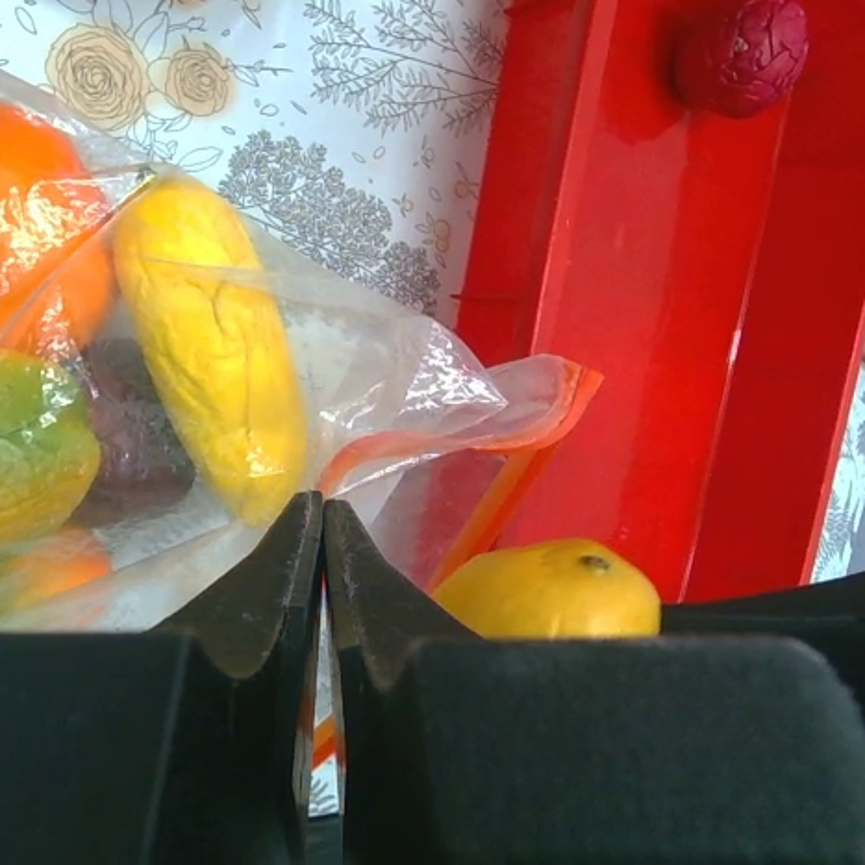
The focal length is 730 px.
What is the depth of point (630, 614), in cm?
17.7
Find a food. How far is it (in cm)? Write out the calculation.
Position in the image: (217, 354)
Endpoints: (153, 375), (282, 323)
Size in the image = sqrt((282 - 153)^2 + (375 - 323)^2) = 139 px
Real size: about 4.7 cm
Depth = focal length * real size / size in the image = 730 * 4.7 / 139 = 24.7 cm
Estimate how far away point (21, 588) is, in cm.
24.3
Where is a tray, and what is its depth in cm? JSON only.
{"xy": [689, 252], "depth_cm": 47.1}
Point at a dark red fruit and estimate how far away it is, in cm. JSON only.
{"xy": [739, 58], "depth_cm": 38.5}
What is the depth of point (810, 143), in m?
0.48
